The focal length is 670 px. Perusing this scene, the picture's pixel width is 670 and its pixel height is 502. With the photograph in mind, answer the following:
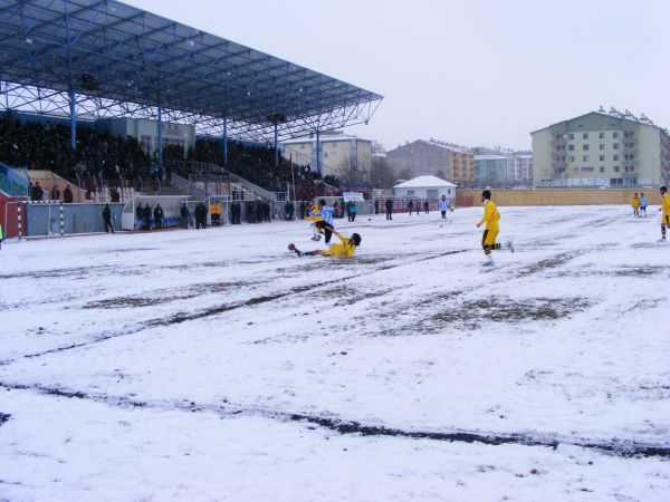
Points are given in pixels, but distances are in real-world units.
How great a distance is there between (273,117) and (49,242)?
96.0ft

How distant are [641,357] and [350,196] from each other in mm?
48894

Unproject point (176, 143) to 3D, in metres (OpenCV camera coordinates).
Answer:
(-12.21, -8.32, 51.44)

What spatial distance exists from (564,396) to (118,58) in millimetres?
35637

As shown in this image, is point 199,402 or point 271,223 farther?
point 271,223

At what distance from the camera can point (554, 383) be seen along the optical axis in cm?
547

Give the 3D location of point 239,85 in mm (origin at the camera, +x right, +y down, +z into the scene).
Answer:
(-6896, -11978, 48094)

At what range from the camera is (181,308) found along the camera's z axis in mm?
9609

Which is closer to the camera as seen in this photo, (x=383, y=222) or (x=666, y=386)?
(x=666, y=386)

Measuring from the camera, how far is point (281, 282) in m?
12.4

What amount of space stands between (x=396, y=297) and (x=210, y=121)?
2031 inches

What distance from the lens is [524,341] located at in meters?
7.00

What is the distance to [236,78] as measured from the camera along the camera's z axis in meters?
45.9

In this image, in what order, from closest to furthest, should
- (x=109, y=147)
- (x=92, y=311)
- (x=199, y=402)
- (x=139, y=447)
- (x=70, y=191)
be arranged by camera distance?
(x=139, y=447), (x=199, y=402), (x=92, y=311), (x=70, y=191), (x=109, y=147)

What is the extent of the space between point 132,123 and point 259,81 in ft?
31.4

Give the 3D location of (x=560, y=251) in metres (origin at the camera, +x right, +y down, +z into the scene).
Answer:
(6.13, 0.02, 18.12)

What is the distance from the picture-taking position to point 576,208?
6525 cm

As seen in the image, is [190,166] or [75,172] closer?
[75,172]

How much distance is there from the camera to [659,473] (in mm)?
3707

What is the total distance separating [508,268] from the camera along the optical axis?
14.2 m

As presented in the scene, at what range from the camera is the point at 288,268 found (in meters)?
15.0

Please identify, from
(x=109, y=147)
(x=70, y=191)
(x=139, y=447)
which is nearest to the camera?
(x=139, y=447)

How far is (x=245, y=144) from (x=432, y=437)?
62432 millimetres
